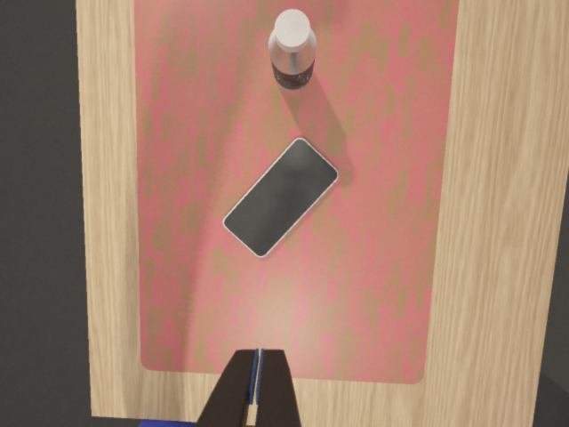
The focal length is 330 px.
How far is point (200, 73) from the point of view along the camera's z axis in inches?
15.77

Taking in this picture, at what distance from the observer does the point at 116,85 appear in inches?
15.97

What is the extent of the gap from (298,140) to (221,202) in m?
0.124

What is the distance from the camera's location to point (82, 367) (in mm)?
1236

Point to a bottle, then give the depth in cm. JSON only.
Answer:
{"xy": [292, 51], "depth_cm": 28.6}

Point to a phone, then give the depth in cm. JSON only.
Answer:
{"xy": [281, 197], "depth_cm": 40.8}

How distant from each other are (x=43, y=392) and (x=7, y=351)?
0.206 metres

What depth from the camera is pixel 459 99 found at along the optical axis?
0.395 meters

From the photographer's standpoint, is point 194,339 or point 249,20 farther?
point 194,339

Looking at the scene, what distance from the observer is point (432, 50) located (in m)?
0.389

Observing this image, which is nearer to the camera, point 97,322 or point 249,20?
point 249,20

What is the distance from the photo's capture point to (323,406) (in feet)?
1.472

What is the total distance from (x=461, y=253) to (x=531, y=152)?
0.148 metres

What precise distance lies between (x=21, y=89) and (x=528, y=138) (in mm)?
1437

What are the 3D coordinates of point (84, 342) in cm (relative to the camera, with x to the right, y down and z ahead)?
(-75.1, 48.2, 122.4)

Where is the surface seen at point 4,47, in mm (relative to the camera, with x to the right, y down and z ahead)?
(-948, -561, 1104)

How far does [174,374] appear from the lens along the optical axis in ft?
1.476

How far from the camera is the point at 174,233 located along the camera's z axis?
42.6cm
